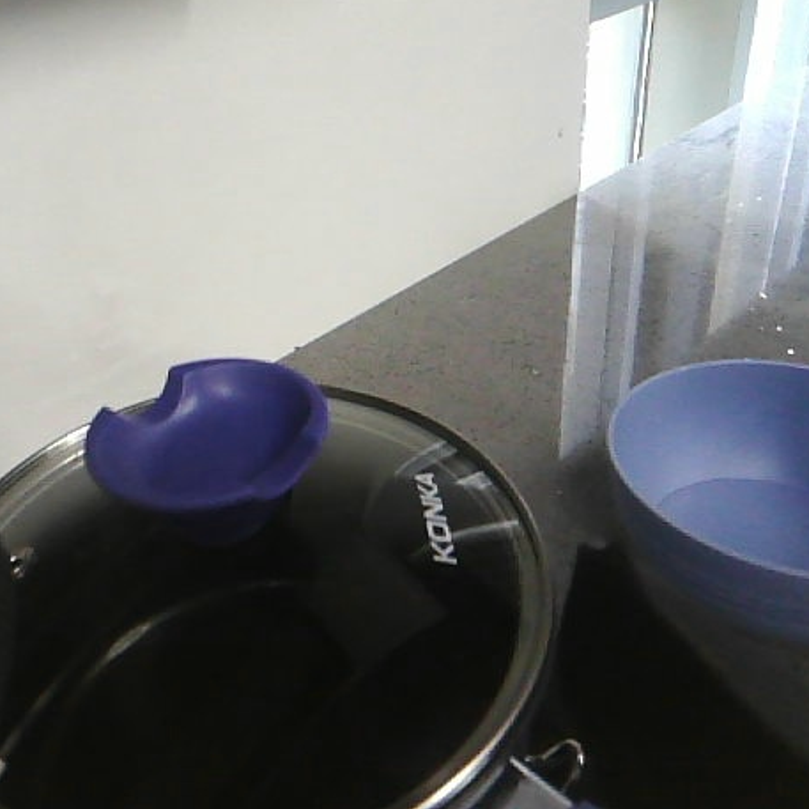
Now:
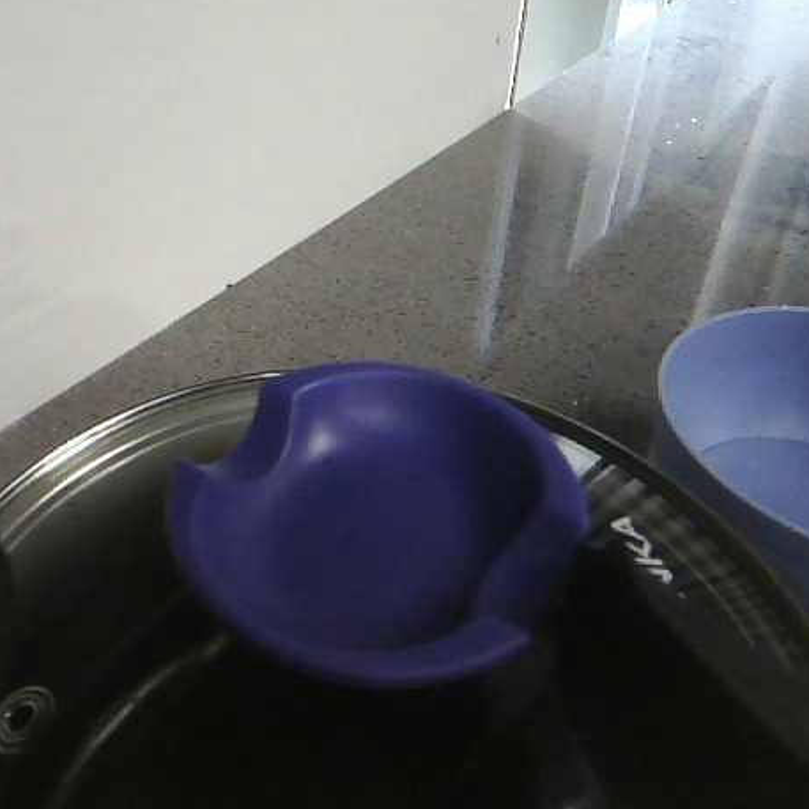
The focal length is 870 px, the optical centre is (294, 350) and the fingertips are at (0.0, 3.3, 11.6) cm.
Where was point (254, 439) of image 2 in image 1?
[161, 398]
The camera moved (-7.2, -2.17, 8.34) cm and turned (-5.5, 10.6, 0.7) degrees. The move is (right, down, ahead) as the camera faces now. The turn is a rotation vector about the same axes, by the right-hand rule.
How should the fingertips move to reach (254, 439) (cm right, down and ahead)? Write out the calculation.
Same point in image 1: (161, 398)
Lens distortion: small
With the camera's turn undone = (161, 398) rotated by (5.5, -10.6, -0.7) degrees = (-10, 317)
Disparity in x = -10 − 254 = -264 px
Pixels from centre = -10 − 294 = -304 px
Depth = (focal length × move right − pixels from centre × move ahead) / disparity = (870 × (-7.2) − (-304) × 8.34) / (-264) = (-6264 − (-2535.36)) / (-264) = -3728.64 / (-264) = 14.1 cm
Right of the camera = (x − centre x) × depth / focal length = (254 − 294) × 14.1 / 870 = -0.6 cm
Down from the camera = (y − centre y) × depth / focal length = (439 − 350) × 14.1 / 870 = 1.4 cm
Offset = (right, down, depth) − fingertips = (-0.6, 1.4, 14.1) − (0.0, 3.3, 11.6) = (-0.6, -1.9, 2.5) cm
Is that point where the fingertips would close? no
